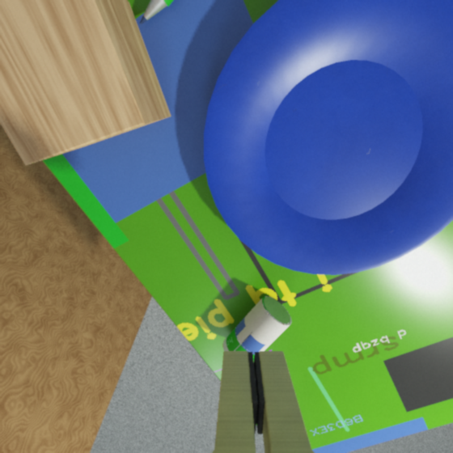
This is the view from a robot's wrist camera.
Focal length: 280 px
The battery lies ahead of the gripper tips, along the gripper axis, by 3 inches.
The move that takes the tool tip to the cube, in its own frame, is 3 inches left, 4 inches up and 1 inch forward.
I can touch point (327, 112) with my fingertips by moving 2 inches right, 4 inches up and 3 inches forward.
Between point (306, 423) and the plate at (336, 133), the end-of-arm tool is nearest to the plate.
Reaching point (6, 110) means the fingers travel 4 inches left, 4 inches up and 1 inch forward.
